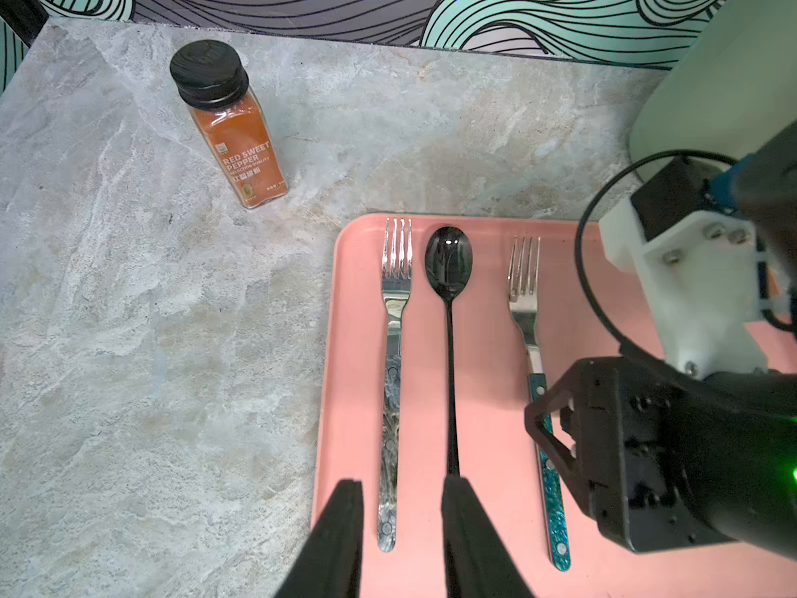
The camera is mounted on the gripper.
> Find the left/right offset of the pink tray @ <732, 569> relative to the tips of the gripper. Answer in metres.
0.217 m right
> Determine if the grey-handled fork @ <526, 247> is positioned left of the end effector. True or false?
false
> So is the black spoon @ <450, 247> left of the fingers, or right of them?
right
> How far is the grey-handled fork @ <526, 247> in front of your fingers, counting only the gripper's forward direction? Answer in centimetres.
roughly 22.2 cm
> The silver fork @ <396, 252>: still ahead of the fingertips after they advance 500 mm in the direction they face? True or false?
false
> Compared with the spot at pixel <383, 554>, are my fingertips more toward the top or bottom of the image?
top
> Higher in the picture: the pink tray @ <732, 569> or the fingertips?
the fingertips
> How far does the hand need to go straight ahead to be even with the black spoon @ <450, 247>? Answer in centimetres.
roughly 19.6 cm
